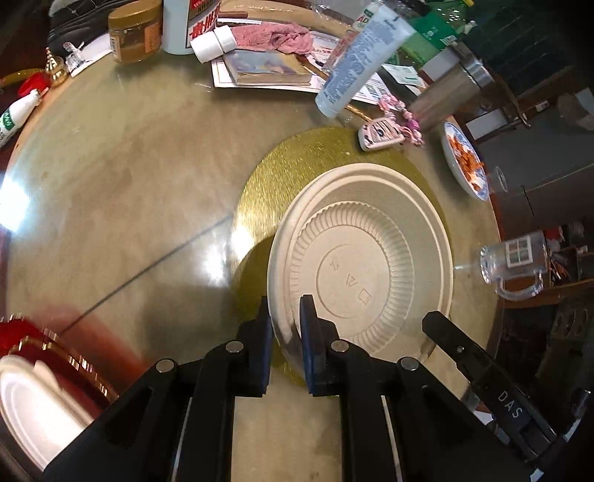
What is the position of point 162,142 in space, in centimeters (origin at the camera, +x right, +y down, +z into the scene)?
(-13.2, -10.7, 20.3)

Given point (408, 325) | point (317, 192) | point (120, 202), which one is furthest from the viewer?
point (120, 202)

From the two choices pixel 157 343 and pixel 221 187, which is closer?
pixel 157 343

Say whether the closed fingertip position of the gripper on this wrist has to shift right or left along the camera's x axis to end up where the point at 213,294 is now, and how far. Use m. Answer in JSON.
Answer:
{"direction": "left", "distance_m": 0.066}

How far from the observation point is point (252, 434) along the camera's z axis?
177 millimetres

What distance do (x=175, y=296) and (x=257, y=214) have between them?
0.347ft

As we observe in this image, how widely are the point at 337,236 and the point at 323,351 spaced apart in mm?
101

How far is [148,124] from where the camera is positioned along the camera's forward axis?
0.20 m

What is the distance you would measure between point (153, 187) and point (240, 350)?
19.0cm

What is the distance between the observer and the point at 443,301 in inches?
5.61

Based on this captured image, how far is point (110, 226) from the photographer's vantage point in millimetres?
173

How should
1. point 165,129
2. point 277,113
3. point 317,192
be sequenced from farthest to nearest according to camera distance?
1. point 277,113
2. point 165,129
3. point 317,192

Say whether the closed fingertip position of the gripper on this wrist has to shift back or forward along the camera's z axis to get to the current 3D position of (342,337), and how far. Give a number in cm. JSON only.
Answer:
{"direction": "forward", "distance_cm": 2.2}

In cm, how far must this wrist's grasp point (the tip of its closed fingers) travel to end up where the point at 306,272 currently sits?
2.7

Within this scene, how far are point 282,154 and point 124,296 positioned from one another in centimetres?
20.8

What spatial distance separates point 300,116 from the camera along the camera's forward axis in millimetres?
263

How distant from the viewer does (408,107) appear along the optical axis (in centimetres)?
31.6

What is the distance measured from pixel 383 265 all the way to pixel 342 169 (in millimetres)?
92

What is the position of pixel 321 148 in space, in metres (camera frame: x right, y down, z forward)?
(0.040, -0.106, 0.241)

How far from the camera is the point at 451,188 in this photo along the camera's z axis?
360 mm

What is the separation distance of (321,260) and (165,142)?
0.656 feet

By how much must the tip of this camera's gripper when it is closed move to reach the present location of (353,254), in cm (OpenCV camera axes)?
(5.1, -2.6, 3.6)

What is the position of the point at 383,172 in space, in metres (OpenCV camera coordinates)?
(0.064, -0.047, 0.136)

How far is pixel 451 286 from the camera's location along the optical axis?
142mm

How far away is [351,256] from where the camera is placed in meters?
0.17

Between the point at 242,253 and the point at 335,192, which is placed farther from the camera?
the point at 242,253

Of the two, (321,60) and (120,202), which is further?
(321,60)
